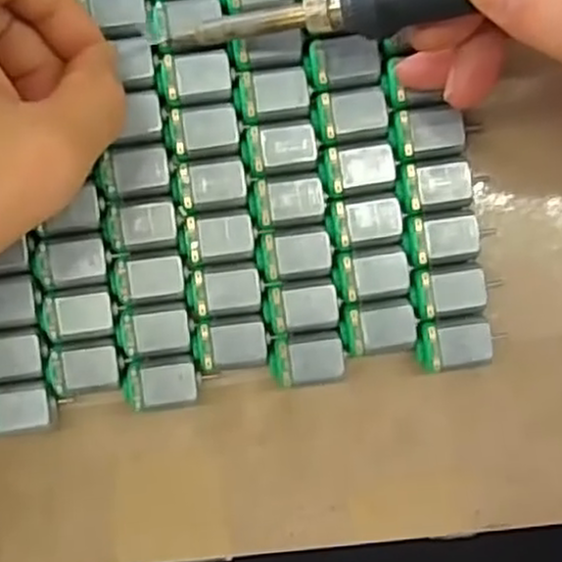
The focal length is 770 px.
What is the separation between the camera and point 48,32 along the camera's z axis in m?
0.25

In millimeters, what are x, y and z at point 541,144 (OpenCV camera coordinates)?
(101, -53, 303)

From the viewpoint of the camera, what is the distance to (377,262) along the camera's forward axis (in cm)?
28.2

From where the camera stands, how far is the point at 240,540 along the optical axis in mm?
296

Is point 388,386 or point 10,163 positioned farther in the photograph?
point 388,386

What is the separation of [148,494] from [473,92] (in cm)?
18.8

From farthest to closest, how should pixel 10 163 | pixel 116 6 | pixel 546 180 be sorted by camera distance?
pixel 546 180
pixel 116 6
pixel 10 163

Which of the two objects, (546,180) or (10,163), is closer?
(10,163)

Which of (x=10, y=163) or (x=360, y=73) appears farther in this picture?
(x=360, y=73)

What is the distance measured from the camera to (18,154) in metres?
0.20

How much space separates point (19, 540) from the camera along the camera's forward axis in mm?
291

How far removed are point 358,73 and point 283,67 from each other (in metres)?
0.03

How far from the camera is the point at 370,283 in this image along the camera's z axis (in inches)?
11.07

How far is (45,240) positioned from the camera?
0.28 m

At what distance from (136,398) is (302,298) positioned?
70 millimetres

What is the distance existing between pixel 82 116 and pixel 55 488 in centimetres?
15.0

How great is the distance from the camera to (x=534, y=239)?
0.969 ft

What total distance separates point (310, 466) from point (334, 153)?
11.9 cm

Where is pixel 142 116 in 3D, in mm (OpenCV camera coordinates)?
(-50, -60, 278)

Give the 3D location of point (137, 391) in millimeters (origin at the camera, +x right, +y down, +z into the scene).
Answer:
(-52, 40, 277)

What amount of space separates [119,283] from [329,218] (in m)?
0.08

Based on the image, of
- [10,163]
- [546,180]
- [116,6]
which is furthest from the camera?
[546,180]

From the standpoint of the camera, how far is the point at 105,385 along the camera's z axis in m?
0.28
